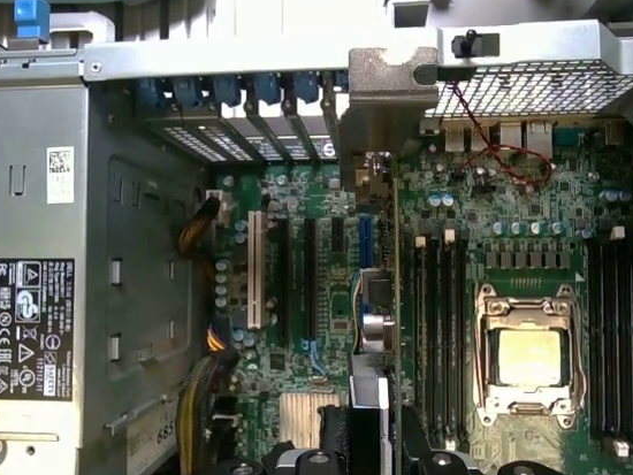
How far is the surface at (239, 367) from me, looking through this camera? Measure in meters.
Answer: 0.34 meters
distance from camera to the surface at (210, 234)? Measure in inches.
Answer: 14 inches
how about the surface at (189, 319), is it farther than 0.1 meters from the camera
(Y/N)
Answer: Y
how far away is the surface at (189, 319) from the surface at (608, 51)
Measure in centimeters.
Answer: 29 centimeters
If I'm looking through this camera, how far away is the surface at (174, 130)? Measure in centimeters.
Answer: 26 centimeters
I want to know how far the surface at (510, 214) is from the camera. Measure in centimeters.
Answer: 33 centimeters
